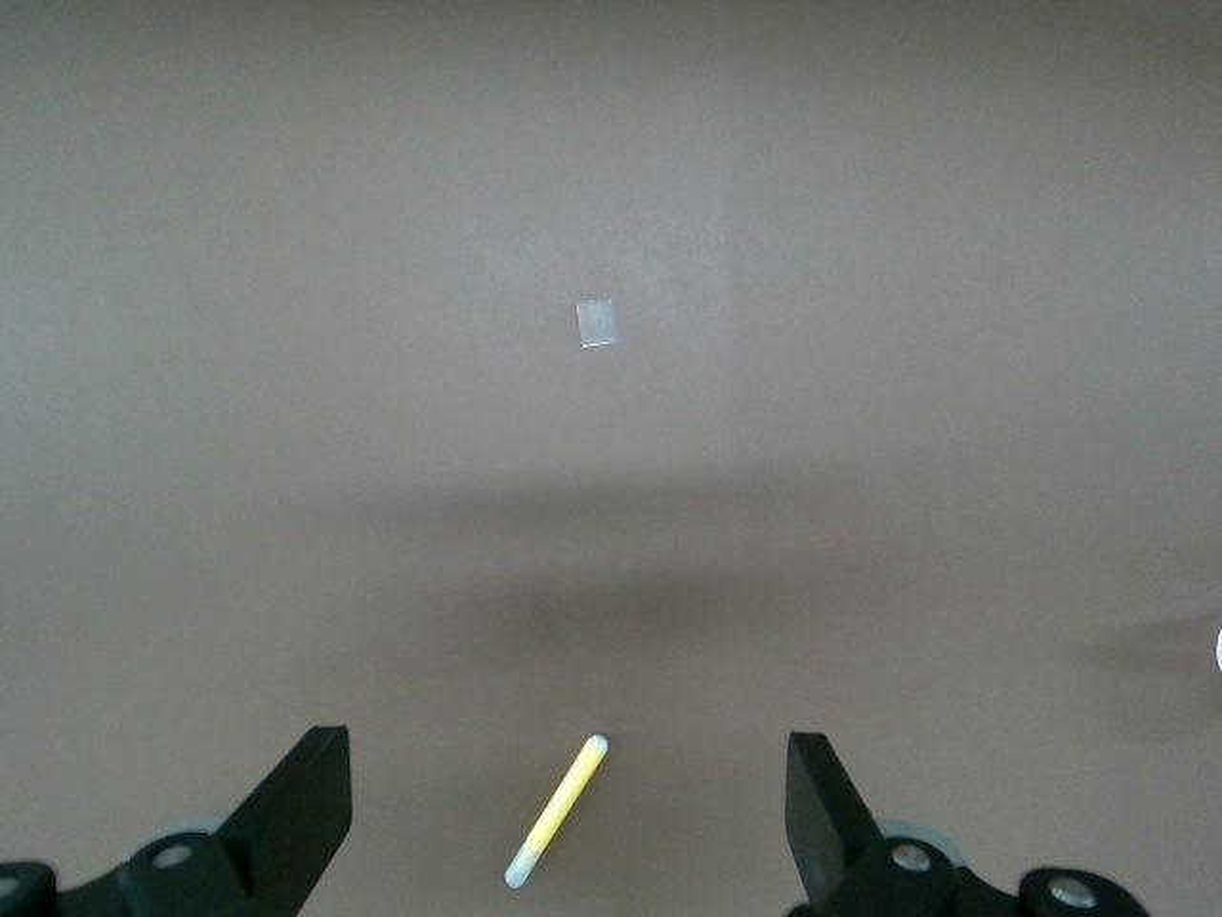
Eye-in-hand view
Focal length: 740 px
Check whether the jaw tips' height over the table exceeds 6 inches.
yes
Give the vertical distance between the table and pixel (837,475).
0.0 inches
